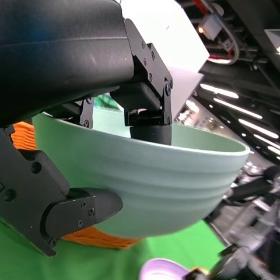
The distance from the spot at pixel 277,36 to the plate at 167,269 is 4.46 m.
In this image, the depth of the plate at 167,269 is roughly 0.39 m.
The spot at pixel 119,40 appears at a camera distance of 0.08 m.
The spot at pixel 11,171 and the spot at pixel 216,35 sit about 5.54 m from each other.
